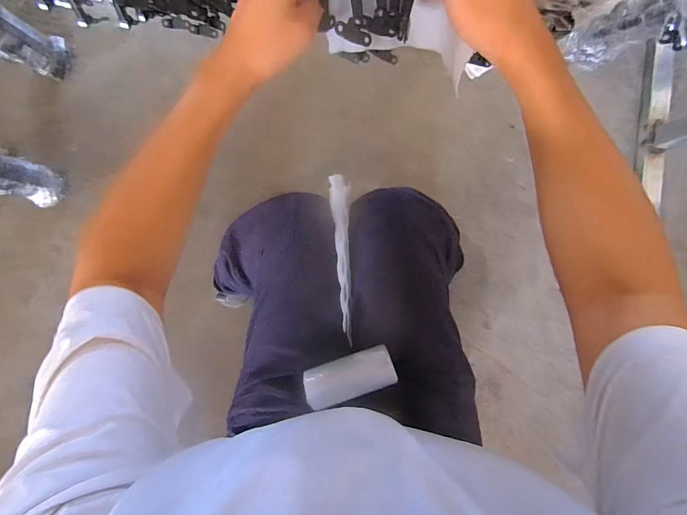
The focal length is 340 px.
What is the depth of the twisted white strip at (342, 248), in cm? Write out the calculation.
Edges: (340, 174), (348, 341)
Physical size ≈ 19.2 cm
Size in the image = sqrt((348 - 340)^2 + (341 - 174)^2) = 167 px
Distance from the camera = focal length * physical size / size in the image = 340 * 19.2 / 167 = 39.1 cm
